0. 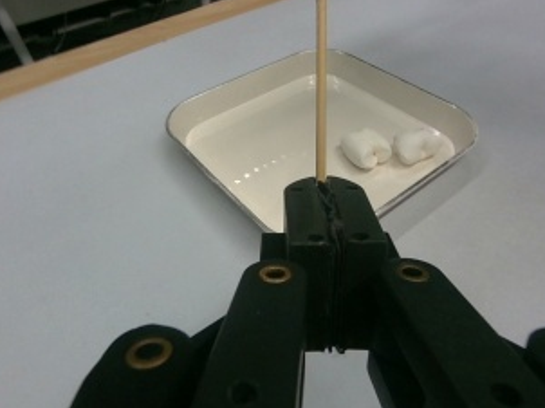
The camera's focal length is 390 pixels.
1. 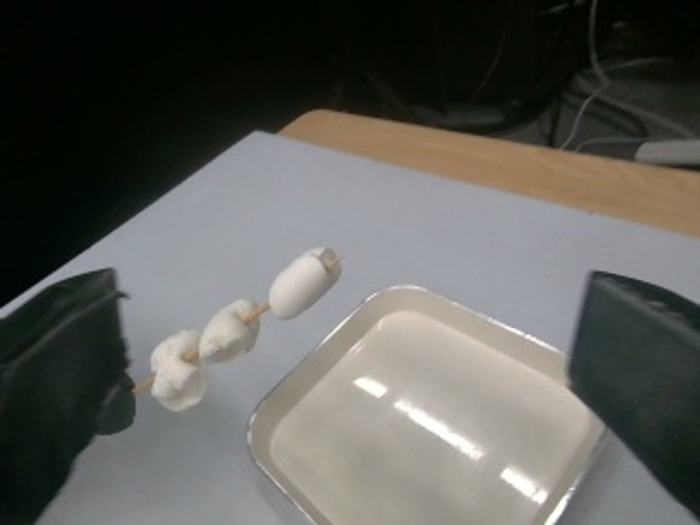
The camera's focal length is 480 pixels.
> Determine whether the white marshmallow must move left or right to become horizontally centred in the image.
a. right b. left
a
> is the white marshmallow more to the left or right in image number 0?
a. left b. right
b
